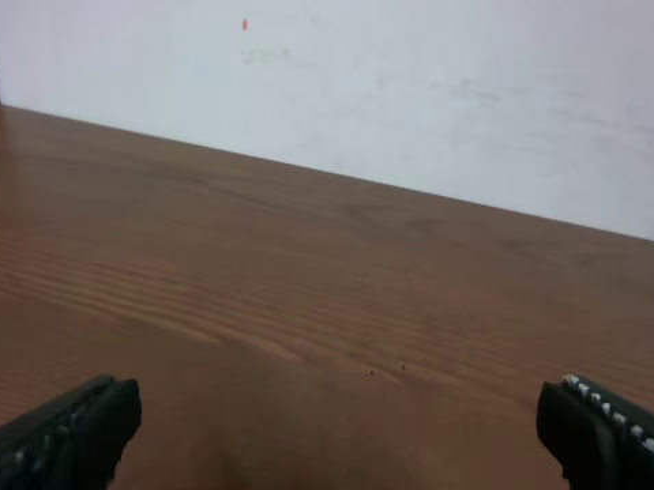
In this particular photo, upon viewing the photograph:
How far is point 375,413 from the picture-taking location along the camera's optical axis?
0.953ft

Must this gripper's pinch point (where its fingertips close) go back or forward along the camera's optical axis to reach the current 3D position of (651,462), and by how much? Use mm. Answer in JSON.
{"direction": "back", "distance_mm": 30}

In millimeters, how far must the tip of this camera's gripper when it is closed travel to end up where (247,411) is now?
203

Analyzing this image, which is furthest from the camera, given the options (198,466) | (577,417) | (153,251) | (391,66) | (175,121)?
(175,121)

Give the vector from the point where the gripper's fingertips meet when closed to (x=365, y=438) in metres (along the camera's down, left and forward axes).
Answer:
(0.087, -0.022, 0.179)

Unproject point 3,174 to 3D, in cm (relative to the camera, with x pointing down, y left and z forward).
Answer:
(-7.5, 34.3, 47.8)

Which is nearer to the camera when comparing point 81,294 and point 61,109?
point 81,294

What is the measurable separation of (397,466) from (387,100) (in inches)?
17.17

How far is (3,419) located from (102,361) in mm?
59

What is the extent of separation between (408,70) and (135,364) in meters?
0.443

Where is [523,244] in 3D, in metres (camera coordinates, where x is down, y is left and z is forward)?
(-0.001, -0.237, 0.523)

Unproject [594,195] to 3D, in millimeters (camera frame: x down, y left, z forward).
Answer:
(-66, -358, 575)

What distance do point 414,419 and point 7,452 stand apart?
26.4cm

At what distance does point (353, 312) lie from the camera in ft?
1.222

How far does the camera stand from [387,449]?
0.884 ft

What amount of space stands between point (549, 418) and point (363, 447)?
0.195m

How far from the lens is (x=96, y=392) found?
85mm

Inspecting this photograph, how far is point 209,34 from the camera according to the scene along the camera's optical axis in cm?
55.6

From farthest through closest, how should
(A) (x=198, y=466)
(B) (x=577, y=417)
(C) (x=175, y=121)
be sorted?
1. (C) (x=175, y=121)
2. (A) (x=198, y=466)
3. (B) (x=577, y=417)

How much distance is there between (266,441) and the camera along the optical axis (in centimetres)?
26.3

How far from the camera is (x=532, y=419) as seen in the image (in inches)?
11.94

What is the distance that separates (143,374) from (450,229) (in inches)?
14.66

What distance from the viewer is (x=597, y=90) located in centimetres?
51.4

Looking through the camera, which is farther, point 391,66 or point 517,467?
point 391,66

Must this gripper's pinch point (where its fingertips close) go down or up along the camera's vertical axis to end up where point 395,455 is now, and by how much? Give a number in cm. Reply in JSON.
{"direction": "down", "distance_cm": 9.4}

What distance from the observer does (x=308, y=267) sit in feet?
1.374

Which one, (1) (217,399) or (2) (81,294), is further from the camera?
(2) (81,294)
